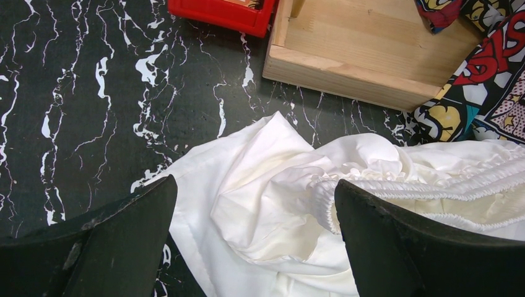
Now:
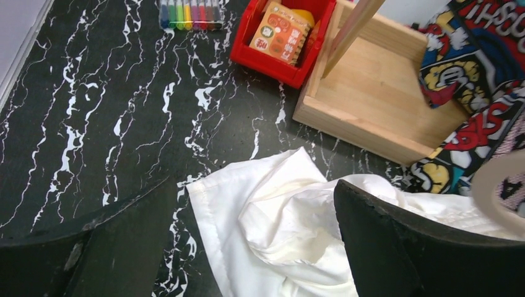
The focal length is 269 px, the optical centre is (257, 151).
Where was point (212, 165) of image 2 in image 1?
[173, 153]
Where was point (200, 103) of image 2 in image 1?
[144, 78]
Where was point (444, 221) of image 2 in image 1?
[460, 179]
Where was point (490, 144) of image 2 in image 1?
[511, 69]
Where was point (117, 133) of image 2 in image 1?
[48, 135]
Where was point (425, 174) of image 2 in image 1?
[431, 120]
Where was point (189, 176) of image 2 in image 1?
[147, 171]
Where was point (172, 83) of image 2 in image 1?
[104, 58]
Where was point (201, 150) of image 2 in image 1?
[156, 137]
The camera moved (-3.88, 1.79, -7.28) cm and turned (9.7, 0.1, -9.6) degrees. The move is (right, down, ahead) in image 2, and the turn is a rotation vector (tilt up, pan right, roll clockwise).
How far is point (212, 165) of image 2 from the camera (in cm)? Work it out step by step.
In image 1: (173, 153)
Lens distortion: small
Corrected for the turn = (173, 153) rotated by (-9.7, -0.1, 9.6) degrees = (169, 184)
Disparity in x = 169 - 212 = -43 px
Pixels from centre = 169 - 257 = -88 px
Depth = (focal length * move right - pixels from centre * move ahead) / disparity = (269 * (-3.88) - (-88) * (-7.28)) / (-43) = (-1043.72 - 640.64) / (-43) = -1684.36 / (-43) = 39.2 cm
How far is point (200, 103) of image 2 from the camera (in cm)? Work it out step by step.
In image 1: (144, 78)
Lens distortion: small
Corrected for the turn = (144, 78) rotated by (-9.7, -0.1, 9.6) degrees = (157, 108)
Disparity in x = 157 - 200 = -43 px
Pixels from centre = 157 - 257 = -100 px
Depth = (focal length * move right - pixels from centre * move ahead) / disparity = (269 * (-3.88) - (-100) * (-7.28)) / (-43) = (-1043.72 - 728) / (-43) = -1771.72 / (-43) = 41.2 cm
